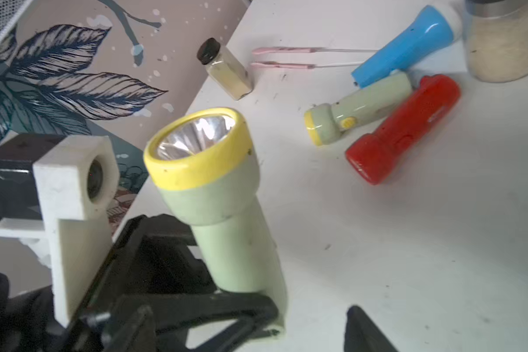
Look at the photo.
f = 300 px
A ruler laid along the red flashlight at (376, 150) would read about 5 inches.
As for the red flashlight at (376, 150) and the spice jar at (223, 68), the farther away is the spice jar.
